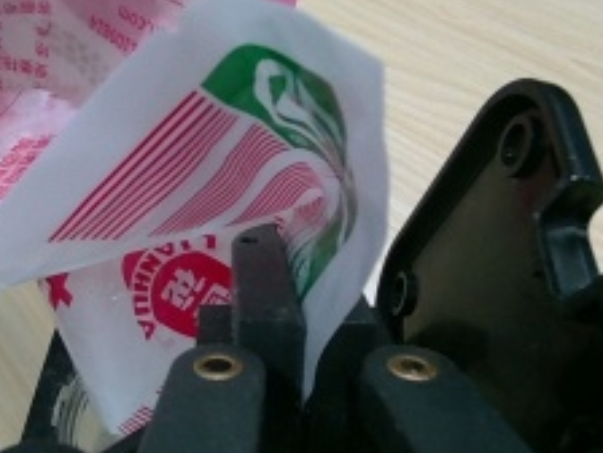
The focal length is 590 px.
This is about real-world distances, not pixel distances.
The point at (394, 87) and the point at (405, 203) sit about 82 millimeters from each other.
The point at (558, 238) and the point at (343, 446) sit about 40 millimeters from each other.
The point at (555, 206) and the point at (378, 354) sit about 31 millimeters from each other.
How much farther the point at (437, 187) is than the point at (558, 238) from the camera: 37 millimeters.
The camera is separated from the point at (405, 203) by 285 millimeters.
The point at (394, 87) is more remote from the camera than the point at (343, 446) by 253 millimeters.
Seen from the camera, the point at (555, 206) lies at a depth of 82 millimeters.
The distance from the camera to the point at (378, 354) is 76 millimeters.
